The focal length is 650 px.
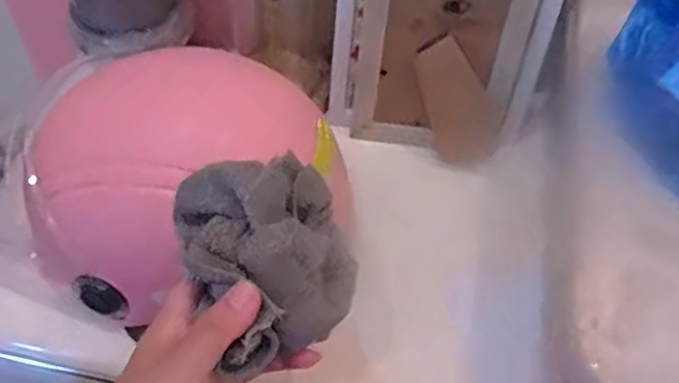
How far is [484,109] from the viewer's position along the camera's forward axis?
0.580 m

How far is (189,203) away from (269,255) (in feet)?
0.220

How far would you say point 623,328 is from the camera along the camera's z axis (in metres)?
0.358

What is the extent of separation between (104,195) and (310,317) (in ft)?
0.605

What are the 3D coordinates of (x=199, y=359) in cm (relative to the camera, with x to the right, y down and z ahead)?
(-6.5, 7.7, 28.7)

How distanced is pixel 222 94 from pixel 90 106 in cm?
9.9

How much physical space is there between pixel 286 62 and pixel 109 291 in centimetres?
27.2

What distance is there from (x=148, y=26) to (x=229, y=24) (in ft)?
0.234

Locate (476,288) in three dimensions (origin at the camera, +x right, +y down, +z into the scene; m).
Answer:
(0.103, 0.076, 0.511)

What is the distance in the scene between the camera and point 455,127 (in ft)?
1.930

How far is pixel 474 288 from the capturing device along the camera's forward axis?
512mm

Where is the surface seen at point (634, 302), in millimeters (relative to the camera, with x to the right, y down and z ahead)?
(156, 61, 367)

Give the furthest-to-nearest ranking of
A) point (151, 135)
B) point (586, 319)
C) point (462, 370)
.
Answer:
point (462, 370), point (151, 135), point (586, 319)

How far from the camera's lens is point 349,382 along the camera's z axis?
1.540 ft

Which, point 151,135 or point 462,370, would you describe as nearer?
point 151,135

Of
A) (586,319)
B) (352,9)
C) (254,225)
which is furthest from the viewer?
(352,9)

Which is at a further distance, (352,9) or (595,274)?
(352,9)

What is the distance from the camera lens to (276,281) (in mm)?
317

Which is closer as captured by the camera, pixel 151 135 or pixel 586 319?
pixel 586 319

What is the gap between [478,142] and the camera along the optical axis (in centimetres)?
59.5

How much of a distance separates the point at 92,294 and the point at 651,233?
363mm

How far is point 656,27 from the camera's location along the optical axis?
0.416 metres

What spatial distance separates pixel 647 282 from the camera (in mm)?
372
